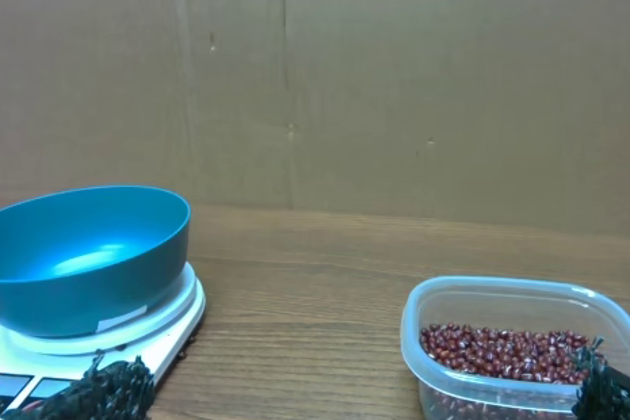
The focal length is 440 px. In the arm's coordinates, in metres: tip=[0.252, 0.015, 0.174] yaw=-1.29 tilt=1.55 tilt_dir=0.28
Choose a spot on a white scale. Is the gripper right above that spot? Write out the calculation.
White scale: pixel (12, 369)
Where the gripper would land: below the image
Error right in the image ≈ -0.250 m
Error up in the image ≈ 0.166 m
Image right, in the arm's axes = (cos(yaw), sin(yaw)) = (cos(-1.29), sin(-1.29)) = (0.277, -0.961)
Image up, in the arm's axes = (-sin(yaw), cos(yaw)) = (0.961, 0.277)
Move = error right × image right + error up × image up = -0.250 × (0.277, -0.961) + 0.166 × (0.961, 0.277) = (0.090, 0.286) m
Target = tip + move = (0.252, 0.015) + (0.090, 0.286) = (0.342, 0.301) m
Length of the move = √(0.090² + 0.286²) = 0.300 m
Lined up (within 0.02 m)? 0.300 ≥ 0.02, so no
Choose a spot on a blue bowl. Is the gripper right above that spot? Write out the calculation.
Blue bowl: pixel (106, 226)
Where the gripper would land: below the image
Error right in the image ≈ -0.247 m
Error up in the image ≈ 0.304 m
Image right, in the arm's axes = (cos(yaw), sin(yaw)) = (cos(-1.29), sin(-1.29)) = (0.277, -0.961)
Image up, in the arm's axes = (-sin(yaw), cos(yaw)) = (0.961, 0.277)
Move = error right × image right + error up × image up = -0.247 × (0.277, -0.961) + 0.304 × (0.961, 0.277) = (0.224, 0.322) m
Target = tip + move = (0.252, 0.015) + (0.224, 0.322) = (0.476, 0.337) m
Length of the move = √(0.224² + 0.322²) = 0.392 m
Lined up (within 0.02 m)? 0.392 ≥ 0.02, so no
